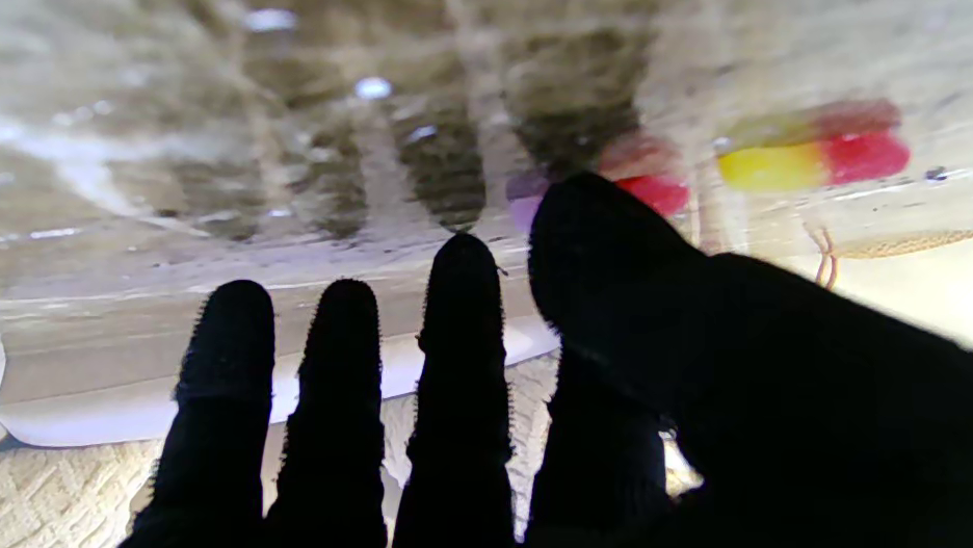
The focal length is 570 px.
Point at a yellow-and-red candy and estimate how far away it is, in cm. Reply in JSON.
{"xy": [833, 145], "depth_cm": 9.3}
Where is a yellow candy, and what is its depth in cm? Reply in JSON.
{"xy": [772, 167], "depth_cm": 9.3}
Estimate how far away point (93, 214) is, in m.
0.085
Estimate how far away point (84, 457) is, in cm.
46.4
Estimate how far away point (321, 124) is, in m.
0.062
